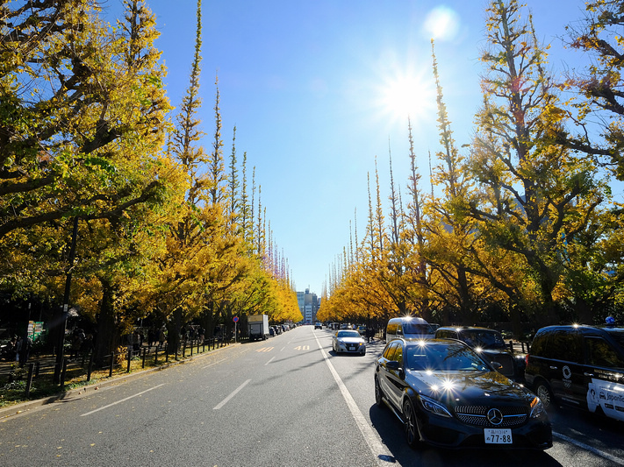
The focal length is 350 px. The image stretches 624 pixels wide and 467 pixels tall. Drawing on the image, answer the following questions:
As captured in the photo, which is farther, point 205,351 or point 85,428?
point 205,351

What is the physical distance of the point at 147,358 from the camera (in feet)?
67.5

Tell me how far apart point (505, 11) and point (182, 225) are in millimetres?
20000

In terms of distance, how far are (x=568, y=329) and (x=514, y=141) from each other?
34.3ft

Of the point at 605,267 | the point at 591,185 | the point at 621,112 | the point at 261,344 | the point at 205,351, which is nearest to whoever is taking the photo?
the point at 621,112

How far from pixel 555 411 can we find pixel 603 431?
156 centimetres

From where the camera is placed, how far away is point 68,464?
4582 millimetres

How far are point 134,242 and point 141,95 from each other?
17.4 feet

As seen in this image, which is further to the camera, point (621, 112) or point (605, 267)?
point (605, 267)

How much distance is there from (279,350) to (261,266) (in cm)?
2474

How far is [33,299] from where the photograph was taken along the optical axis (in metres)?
22.9

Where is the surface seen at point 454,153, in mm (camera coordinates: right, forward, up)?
(9588, 23856, 5402)

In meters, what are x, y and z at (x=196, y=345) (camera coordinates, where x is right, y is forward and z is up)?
(-11.83, 35.12, -11.44)

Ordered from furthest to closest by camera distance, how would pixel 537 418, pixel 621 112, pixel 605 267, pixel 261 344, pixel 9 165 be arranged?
pixel 261 344 → pixel 605 267 → pixel 621 112 → pixel 9 165 → pixel 537 418

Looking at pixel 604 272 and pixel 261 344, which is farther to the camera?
pixel 261 344

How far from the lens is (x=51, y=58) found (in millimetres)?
8043

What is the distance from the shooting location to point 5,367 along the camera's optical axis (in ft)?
51.8

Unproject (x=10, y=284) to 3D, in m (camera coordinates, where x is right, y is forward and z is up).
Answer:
(-9.31, 10.50, -1.57)

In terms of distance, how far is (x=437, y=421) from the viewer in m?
4.54

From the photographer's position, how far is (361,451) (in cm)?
486

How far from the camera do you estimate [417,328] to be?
712 inches

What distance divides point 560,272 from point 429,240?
8.56 metres

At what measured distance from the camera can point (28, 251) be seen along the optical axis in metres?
13.1
